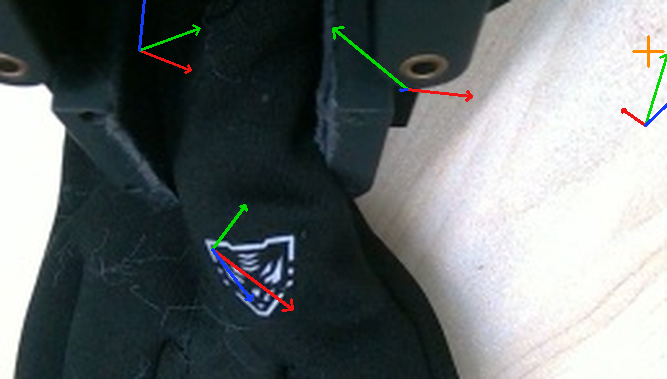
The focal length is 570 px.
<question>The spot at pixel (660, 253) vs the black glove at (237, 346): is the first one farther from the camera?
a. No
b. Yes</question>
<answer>b</answer>
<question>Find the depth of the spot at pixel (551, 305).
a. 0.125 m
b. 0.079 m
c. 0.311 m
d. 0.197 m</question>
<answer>a</answer>
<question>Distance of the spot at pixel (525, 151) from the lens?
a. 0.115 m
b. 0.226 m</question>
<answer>a</answer>
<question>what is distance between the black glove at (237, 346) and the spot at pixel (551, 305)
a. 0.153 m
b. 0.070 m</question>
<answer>b</answer>
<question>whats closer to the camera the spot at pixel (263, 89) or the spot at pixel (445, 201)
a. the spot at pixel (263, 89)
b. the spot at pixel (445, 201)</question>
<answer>a</answer>
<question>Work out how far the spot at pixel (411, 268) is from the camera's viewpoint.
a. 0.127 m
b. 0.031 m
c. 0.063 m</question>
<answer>a</answer>
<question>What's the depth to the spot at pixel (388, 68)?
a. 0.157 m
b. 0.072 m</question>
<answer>b</answer>
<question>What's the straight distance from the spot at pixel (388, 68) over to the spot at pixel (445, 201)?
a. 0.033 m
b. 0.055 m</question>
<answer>b</answer>
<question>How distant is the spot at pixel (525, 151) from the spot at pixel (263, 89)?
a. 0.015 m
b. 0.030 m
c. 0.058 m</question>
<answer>c</answer>
